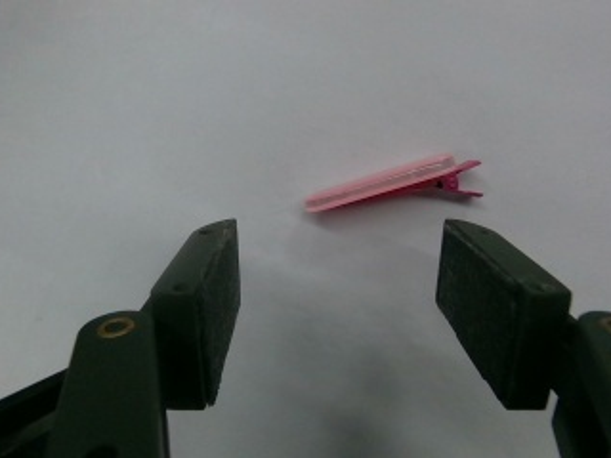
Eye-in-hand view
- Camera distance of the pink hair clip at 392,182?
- Around 12.8 centimeters.
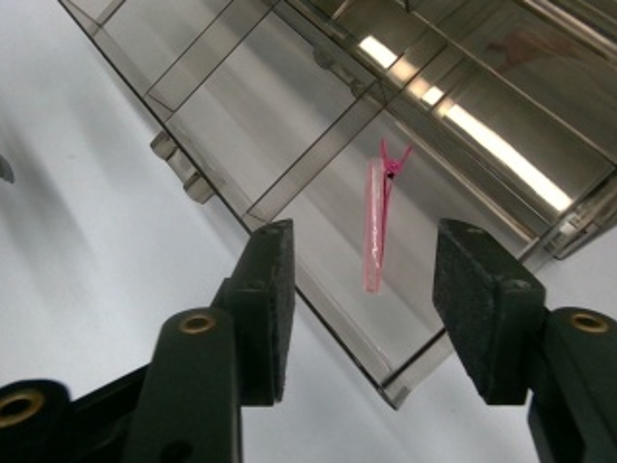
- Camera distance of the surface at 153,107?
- Around 23.2 centimeters.
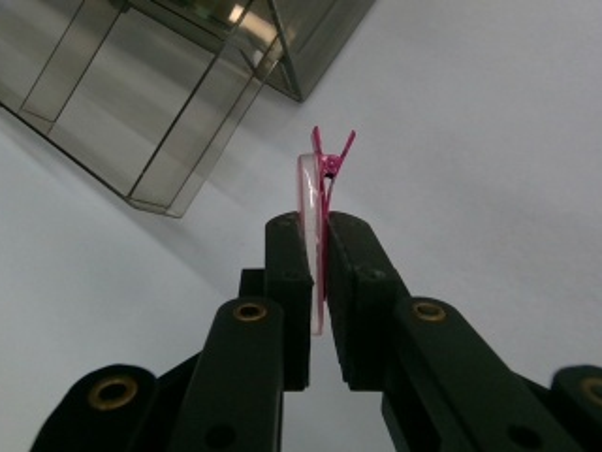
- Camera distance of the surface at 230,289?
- Around 18.2 centimeters.
